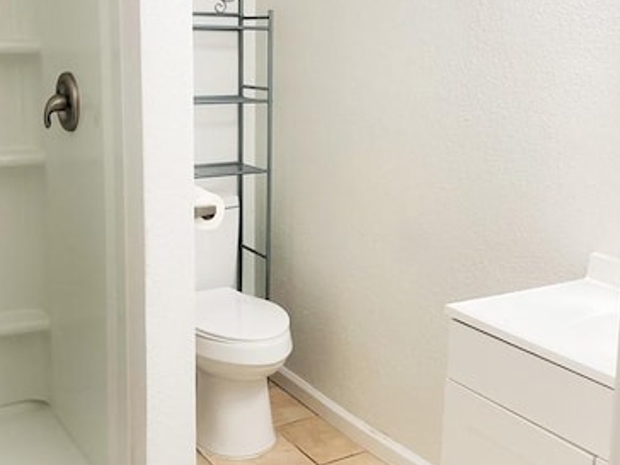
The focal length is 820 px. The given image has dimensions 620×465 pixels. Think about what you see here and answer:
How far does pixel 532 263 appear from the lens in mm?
2006

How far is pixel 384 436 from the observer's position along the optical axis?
8.44 ft

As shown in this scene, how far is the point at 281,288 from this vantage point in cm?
307

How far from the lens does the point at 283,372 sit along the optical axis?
3097 mm

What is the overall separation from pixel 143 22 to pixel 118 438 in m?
1.09

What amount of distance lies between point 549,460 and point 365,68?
54.0 inches

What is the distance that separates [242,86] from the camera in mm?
2995

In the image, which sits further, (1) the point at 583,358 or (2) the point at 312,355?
(2) the point at 312,355

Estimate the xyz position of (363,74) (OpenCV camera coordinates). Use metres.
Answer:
(0.16, -0.49, 2.49)

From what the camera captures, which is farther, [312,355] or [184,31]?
[312,355]

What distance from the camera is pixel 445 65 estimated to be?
218cm

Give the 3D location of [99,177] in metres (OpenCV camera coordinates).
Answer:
(-0.56, -0.15, 2.16)

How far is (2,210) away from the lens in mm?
2666

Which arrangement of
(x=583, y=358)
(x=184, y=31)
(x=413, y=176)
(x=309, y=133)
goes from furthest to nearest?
(x=309, y=133) > (x=413, y=176) > (x=184, y=31) > (x=583, y=358)

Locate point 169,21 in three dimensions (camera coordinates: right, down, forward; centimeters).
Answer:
(-33, -49, 187)

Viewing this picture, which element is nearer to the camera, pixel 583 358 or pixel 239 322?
pixel 583 358

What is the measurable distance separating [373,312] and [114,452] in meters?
0.87

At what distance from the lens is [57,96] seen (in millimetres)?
2280

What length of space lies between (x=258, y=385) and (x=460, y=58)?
3.87 feet

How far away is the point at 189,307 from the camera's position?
2047 millimetres

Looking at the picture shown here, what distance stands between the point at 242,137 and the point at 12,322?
3.41ft

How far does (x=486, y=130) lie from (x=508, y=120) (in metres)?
0.08

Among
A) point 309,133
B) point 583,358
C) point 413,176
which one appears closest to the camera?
point 583,358
